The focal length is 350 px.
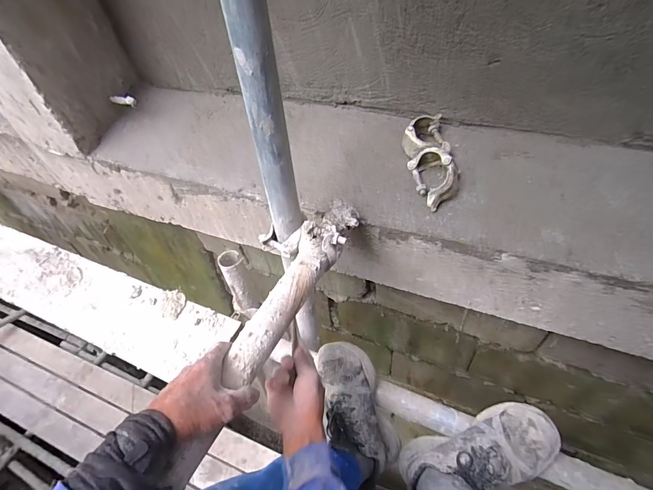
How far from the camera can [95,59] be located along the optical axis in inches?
33.14

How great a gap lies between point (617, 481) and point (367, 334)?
650mm

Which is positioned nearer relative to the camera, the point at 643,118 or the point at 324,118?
the point at 643,118

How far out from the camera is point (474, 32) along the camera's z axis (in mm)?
571

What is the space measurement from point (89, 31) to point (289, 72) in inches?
19.00

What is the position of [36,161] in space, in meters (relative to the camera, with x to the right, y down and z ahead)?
(-0.865, -0.250, 1.057)

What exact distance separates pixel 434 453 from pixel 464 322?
0.35 m

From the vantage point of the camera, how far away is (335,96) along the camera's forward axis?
74.9cm

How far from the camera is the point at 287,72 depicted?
0.75 meters

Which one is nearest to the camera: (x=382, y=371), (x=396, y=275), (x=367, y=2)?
(x=367, y=2)

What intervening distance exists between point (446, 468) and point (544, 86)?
2.076 ft

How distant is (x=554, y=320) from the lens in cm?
63.4

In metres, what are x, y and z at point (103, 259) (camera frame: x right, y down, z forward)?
(-1.029, 0.066, 1.635)

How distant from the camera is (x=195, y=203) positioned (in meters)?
0.84

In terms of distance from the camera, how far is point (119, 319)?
2.324 ft

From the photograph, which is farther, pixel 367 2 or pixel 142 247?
pixel 142 247

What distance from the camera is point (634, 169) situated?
57.1 cm

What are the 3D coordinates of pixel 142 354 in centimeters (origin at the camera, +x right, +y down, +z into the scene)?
(-34.4, 20.5, 66.2)

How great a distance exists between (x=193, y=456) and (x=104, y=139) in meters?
0.84

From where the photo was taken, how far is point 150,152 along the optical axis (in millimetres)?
852

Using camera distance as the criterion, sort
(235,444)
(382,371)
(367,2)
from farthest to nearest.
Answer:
(235,444) → (382,371) → (367,2)

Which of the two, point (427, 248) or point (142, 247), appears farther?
point (142, 247)

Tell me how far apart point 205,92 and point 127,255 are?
0.94 metres
